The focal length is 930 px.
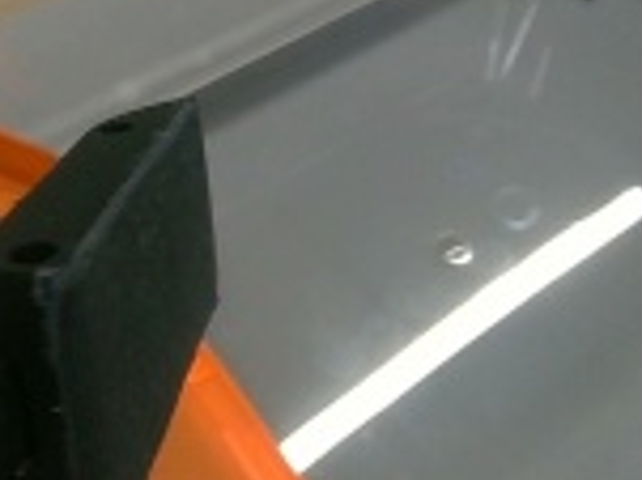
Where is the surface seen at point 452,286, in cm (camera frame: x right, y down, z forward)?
(3.5, 1.2, 24.2)

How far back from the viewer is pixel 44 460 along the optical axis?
8.4 centimetres

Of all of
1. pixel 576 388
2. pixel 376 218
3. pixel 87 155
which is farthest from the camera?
pixel 376 218

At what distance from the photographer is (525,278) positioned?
243 mm

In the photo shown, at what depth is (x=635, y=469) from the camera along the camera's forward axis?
0.722 feet

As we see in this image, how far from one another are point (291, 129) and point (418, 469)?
10.2 centimetres

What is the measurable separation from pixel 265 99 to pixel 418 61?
0.047 m

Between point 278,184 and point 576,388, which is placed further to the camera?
point 278,184

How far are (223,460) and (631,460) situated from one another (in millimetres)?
99

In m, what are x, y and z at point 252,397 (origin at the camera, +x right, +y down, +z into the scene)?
(-0.016, 0.038, 0.228)

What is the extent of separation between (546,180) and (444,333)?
0.056 meters

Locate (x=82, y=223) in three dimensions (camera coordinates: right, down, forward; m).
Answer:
(-0.021, -0.001, 0.085)

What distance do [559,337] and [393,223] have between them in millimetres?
54

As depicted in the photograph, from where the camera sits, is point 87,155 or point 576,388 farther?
point 576,388

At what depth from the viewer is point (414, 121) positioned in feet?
0.872

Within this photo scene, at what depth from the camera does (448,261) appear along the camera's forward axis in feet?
0.804

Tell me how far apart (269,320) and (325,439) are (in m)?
0.034

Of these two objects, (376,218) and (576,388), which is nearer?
(576,388)

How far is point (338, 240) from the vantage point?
0.813ft

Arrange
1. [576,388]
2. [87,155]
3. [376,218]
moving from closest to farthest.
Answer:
[87,155] → [576,388] → [376,218]

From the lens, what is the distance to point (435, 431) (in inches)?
8.83

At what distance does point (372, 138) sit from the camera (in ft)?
0.861

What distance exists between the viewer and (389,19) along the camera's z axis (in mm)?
282
